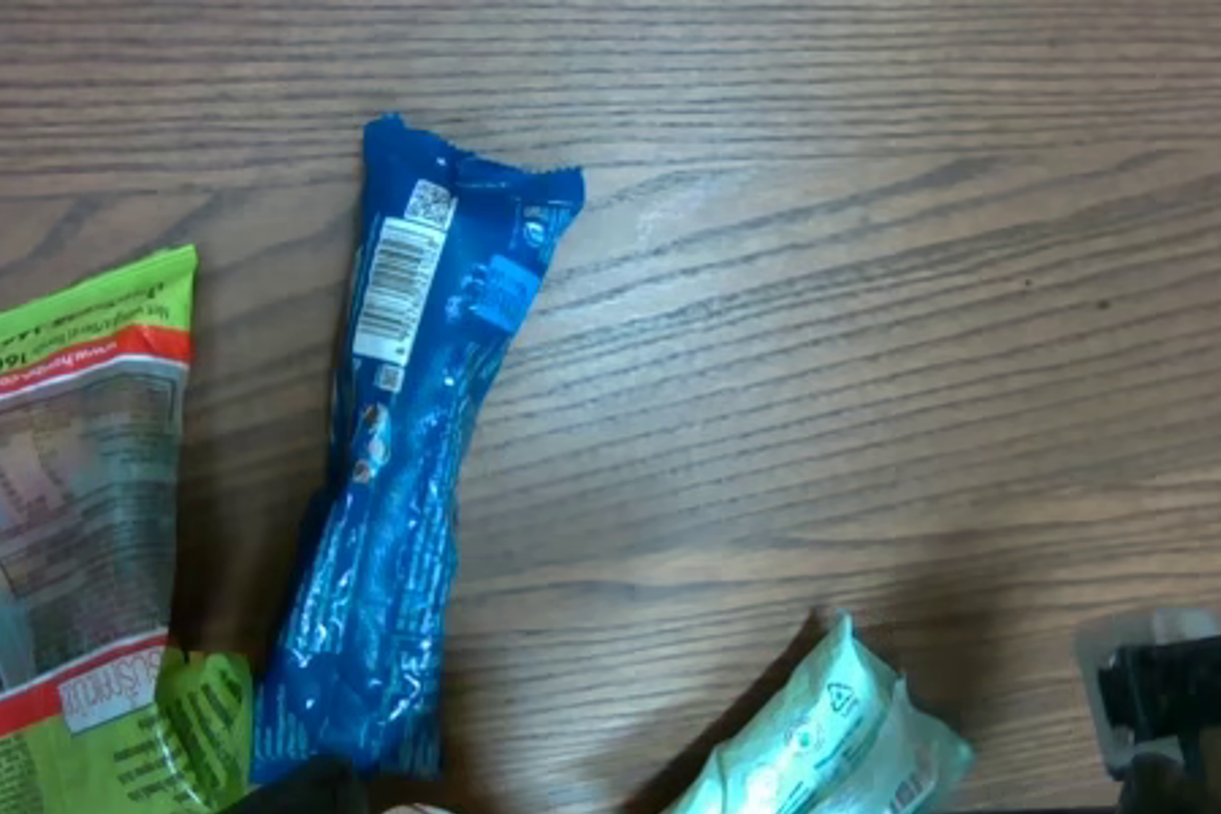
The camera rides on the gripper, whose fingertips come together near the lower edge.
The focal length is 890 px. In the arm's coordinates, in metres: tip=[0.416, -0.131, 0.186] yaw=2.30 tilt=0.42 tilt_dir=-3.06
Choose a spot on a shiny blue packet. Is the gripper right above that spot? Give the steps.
Shiny blue packet: pixel (465, 218)
Going straight down, the gripper lands at: (561, 518)
Gap right in the image: about -0.028 m
Gap up in the image: about 0.086 m
Image right, in the arm's axes = (cos(yaw), sin(yaw)) = (cos(2.30), sin(2.30)) = (-0.666, 0.746)
Image up, in the arm's axes = (-sin(yaw), cos(yaw)) = (-0.746, -0.666)
Move = gap right * image right + gap up * image up = -0.028 * (-0.666, 0.746) + 0.086 * (-0.746, -0.666) = (-0.046, -0.078) m
Goal = tip + move = (0.416, -0.131) + (-0.046, -0.078) = (0.370, -0.209) m
Distance to move = sqrt((-0.046)^2 + (-0.078)^2) = 0.091 m
Lined up (within 0.02 m)? 0.091 >= 0.02, so no
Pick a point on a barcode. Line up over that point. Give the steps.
Barcode: pixel (405, 256)
Going straight down, the gripper lands at: (561, 518)
Gap right in the image: about -0.042 m
Gap up in the image: about 0.076 m
Image right, in the arm's axes = (cos(yaw), sin(yaw)) = (cos(2.30), sin(2.30)) = (-0.666, 0.746)
Image up, in the arm's axes = (-sin(yaw), cos(yaw)) = (-0.746, -0.666)
Move = gap right * image right + gap up * image up = -0.042 * (-0.666, 0.746) + 0.076 * (-0.746, -0.666) = (-0.029, -0.082) m
Goal = tip + move = (0.416, -0.131) + (-0.029, -0.082) = (0.387, -0.213) m
Distance to move = sqrt((-0.029)^2 + (-0.082)^2) = 0.087 m
Lined up before moving (within 0.02 m)? 0.087 >= 0.02, so no
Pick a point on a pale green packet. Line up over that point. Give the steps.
Pale green packet: pixel (839, 761)
Going straight down, the gripper lands at: (561, 518)
Gap right in the image: about 0.084 m
Gap up in the image: about -0.075 m
Image right, in the arm's axes = (cos(yaw), sin(yaw)) = (cos(2.30), sin(2.30)) = (-0.666, 0.746)
Image up, in the arm's axes = (-sin(yaw), cos(yaw)) = (-0.746, -0.666)
Move = gap right * image right + gap up * image up = 0.084 * (-0.666, 0.746) + (-0.075) * (-0.746, -0.666) = (0.000, 0.113) m
Goal = tip + move = (0.416, -0.131) + (0.000, 0.113) = (0.416, -0.018) m
Distance to move = sqrt(0.000^2 + 0.113^2) = 0.113 m
Lined up before moving (within 0.02 m)? 0.113 >= 0.02, so no
